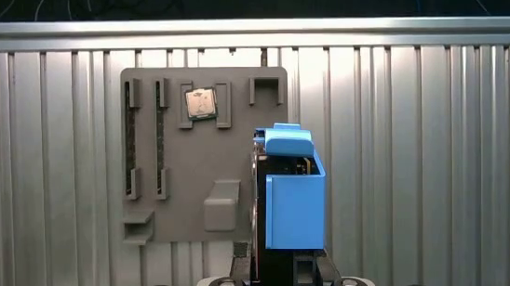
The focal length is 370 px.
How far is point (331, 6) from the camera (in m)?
1.321
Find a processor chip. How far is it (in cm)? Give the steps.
Location: (200, 98)
Opposite edges: (199, 88), (203, 119)
Span in the image = sqrt((203 - 199)^2 + (119 - 88)^2) = 31 px
Real span: about 3.7 cm
Distance = focal length * real span / span in the image = 370 * 3.7 / 31 = 44.2 cm
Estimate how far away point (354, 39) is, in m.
0.472
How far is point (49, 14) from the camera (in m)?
1.284
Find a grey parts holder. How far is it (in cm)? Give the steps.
Location: (187, 187)
Opposite edges: (204, 68), (204, 240)
Span in the image = 240 - 68 = 172 px
Real span: about 21.7 cm
Distance = focal length * real span / span in the image = 370 * 21.7 / 172 = 46.7 cm
